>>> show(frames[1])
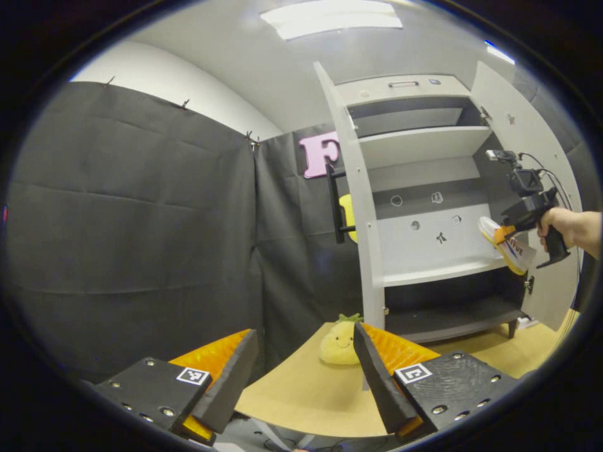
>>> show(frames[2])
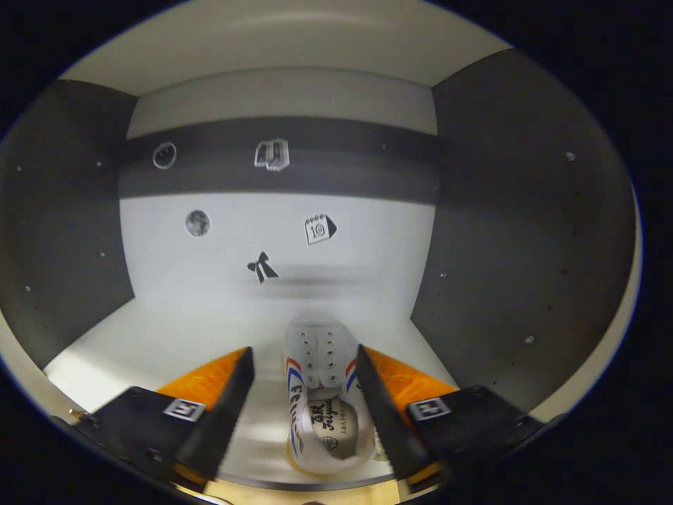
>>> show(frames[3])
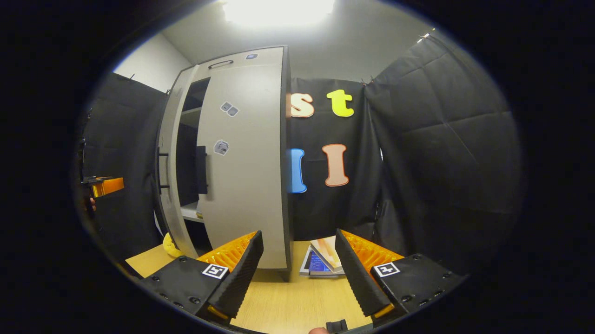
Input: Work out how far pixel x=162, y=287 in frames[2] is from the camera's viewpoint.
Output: 28.6cm
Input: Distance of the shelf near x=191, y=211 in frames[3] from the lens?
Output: 47.5cm
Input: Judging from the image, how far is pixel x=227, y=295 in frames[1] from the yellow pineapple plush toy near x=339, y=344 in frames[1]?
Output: 73.9cm
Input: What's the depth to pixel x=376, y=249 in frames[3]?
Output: 9.4cm
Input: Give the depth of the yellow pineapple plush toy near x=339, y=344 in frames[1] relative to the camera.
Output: 55.6cm
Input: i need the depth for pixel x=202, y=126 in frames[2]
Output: 22.9cm
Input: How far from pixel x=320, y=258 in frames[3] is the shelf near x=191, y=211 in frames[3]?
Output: 61.6cm
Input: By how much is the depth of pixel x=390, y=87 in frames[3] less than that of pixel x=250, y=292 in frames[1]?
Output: 54.3cm
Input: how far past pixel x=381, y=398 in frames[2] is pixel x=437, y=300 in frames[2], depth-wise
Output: 19.9cm
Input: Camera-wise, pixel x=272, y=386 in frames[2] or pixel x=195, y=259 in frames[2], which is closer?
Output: Pixel x=272, y=386 in frames[2]
